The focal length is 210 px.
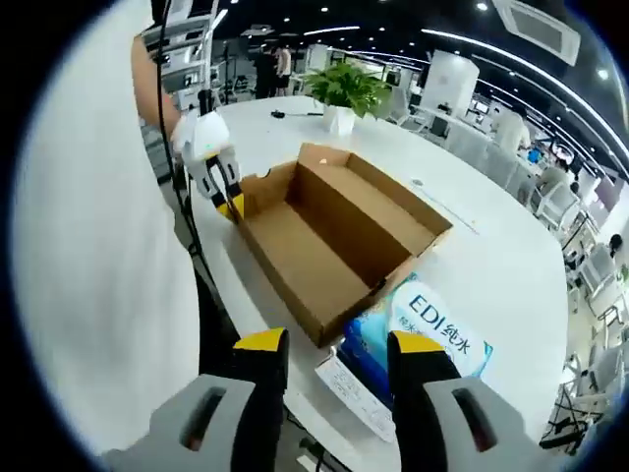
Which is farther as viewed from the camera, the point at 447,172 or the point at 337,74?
the point at 447,172

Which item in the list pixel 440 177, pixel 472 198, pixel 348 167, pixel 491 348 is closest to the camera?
pixel 491 348

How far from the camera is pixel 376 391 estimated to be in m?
0.168

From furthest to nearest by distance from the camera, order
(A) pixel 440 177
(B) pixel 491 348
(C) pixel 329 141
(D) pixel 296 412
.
(C) pixel 329 141 → (A) pixel 440 177 → (D) pixel 296 412 → (B) pixel 491 348

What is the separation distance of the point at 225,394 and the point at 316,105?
63.96 inches

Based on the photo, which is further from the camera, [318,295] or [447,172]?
[447,172]

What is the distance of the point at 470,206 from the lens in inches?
21.88

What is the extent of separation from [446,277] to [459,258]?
0.078 metres

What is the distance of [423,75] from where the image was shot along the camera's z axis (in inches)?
151.71

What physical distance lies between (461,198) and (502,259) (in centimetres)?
26.2

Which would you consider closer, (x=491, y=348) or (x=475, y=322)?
(x=491, y=348)

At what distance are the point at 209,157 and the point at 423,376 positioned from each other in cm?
35.8

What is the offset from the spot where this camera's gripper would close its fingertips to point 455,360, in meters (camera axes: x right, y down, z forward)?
(0.096, 0.047, 0.004)

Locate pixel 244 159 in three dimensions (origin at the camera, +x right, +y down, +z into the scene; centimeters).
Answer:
(-26.8, -25.4, 58.0)

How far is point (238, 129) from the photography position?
2.676ft

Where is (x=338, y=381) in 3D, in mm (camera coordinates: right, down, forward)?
(9, 141, 175)

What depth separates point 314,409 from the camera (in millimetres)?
192

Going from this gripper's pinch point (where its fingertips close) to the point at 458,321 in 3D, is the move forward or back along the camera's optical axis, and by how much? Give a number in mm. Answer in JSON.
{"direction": "forward", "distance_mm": 30}

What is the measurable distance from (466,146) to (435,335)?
10.472 ft

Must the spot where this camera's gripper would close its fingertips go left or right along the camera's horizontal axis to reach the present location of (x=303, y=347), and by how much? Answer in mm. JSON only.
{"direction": "left", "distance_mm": 46}

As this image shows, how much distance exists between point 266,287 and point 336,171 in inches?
11.27

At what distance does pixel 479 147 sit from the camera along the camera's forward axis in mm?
2145

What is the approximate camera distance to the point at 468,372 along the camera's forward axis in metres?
0.123

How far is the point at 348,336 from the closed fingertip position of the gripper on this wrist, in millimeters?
68

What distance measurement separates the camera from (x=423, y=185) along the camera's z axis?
0.594m

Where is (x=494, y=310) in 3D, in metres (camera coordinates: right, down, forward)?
(0.332, 0.140, 0.301)

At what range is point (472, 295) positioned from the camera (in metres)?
0.324
